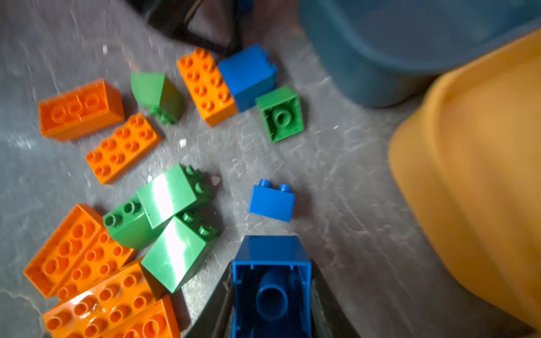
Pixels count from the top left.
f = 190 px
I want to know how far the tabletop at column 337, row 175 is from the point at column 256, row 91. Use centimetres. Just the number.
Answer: 10.0
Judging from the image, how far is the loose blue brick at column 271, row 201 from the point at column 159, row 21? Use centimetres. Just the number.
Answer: 12.3
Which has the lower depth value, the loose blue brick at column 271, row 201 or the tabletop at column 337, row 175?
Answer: loose blue brick
